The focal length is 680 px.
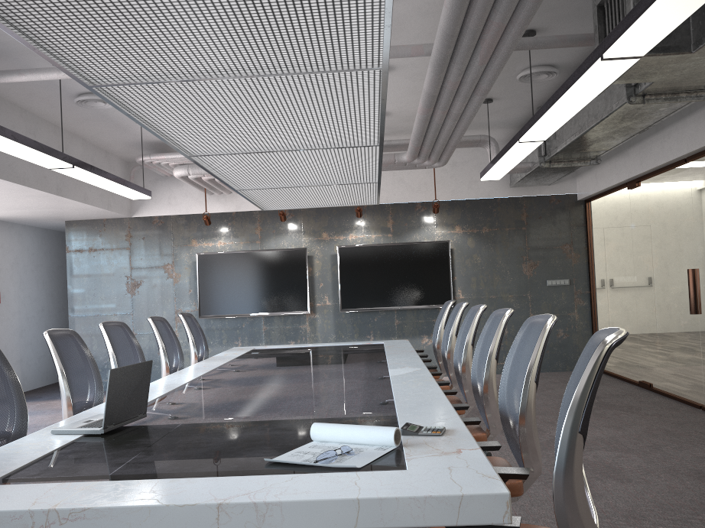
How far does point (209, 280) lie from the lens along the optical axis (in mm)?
9780

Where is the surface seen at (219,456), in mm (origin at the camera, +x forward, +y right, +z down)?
(2426, -480, 693)

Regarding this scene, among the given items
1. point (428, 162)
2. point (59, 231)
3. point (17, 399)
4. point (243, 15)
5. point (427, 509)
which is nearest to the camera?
point (427, 509)

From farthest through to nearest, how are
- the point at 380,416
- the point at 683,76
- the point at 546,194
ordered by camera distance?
the point at 546,194
the point at 683,76
the point at 380,416

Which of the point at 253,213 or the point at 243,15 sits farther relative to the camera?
the point at 253,213

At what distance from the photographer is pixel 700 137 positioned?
6127 millimetres

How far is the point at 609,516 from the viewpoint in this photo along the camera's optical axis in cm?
376

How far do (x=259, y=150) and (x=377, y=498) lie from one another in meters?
3.20

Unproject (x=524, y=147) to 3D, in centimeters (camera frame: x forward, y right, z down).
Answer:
(574, 145, -98)

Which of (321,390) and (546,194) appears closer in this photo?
(321,390)

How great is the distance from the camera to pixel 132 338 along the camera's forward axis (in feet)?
17.9

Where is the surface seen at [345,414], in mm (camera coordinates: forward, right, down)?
(3130, -34, 697)

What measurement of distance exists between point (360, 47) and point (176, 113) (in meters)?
1.30

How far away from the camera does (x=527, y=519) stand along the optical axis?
377 centimetres

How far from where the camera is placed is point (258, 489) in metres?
1.98

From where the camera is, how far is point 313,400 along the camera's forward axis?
11.7 feet

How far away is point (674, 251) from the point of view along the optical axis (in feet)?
23.1

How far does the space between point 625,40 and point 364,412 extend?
7.09 ft

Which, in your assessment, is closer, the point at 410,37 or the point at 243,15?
the point at 243,15

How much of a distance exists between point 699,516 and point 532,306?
20.1 ft

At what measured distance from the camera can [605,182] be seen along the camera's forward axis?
28.3ft

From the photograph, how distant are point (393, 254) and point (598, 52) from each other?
6239mm

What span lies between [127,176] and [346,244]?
336 centimetres
